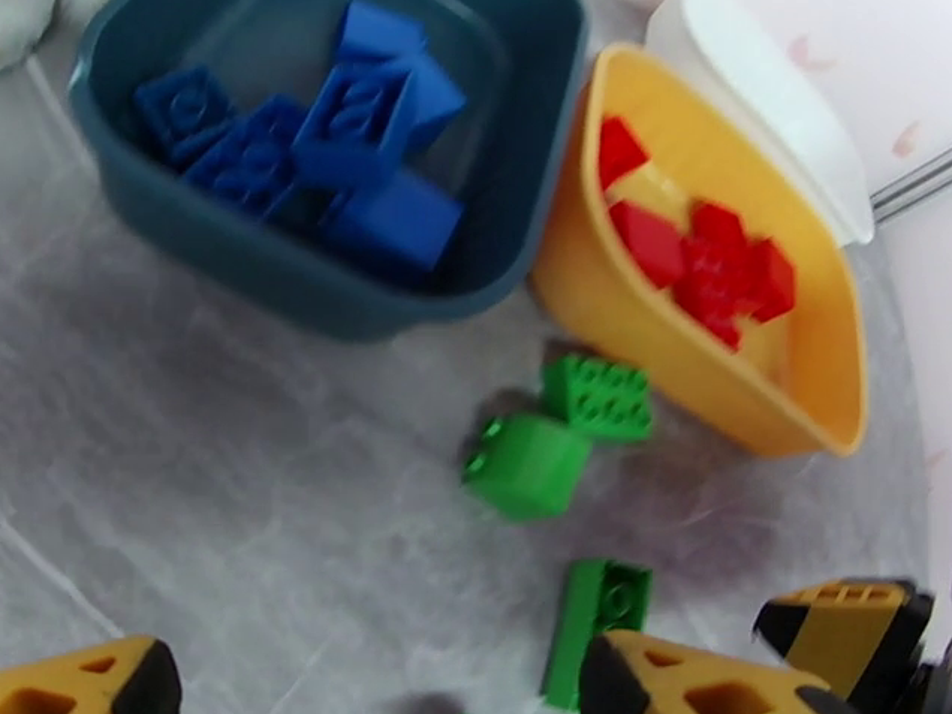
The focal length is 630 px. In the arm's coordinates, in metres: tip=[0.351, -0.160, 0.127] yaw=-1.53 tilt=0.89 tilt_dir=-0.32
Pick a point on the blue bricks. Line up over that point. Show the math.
Blue bricks: pixel (358, 129)
Going straight down, the gripper lands at: (244, 613)
Offset right in the picture ≈ 0.016 m
Offset up in the picture ≈ 0.154 m
Picture right, in the arm's axes = (cos(yaw), sin(yaw)) = (cos(-1.53), sin(-1.53)) = (0.041, -0.999)
Picture up, in the arm's axes = (-sin(yaw), cos(yaw)) = (0.999, 0.041)
Move = offset right * picture right + offset up * picture up = 0.016 * (0.041, -0.999) + 0.154 * (0.999, 0.041) = (0.155, -0.010) m
New position = tip + move = (0.351, -0.160) + (0.155, -0.010) = (0.506, -0.170) m
Length of the move = sqrt(0.155^2 + (-0.010)^2) = 0.155 m
Already lined up (within 0.02 m)? 0.155 >= 0.02, so no
